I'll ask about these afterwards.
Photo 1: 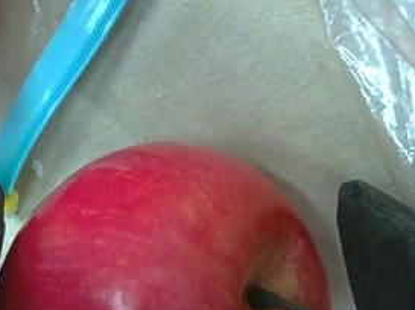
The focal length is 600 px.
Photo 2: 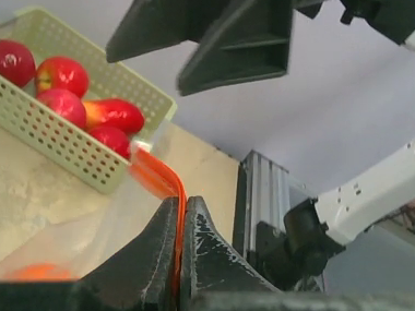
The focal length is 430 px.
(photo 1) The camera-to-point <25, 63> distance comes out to 18 cm.
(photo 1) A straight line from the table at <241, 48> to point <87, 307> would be 8 cm long.
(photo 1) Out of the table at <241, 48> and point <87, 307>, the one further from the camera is the table at <241, 48>.
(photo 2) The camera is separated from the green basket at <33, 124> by 58 cm.
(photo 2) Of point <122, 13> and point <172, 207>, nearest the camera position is point <172, 207>.
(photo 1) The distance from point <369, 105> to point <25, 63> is 11 cm.
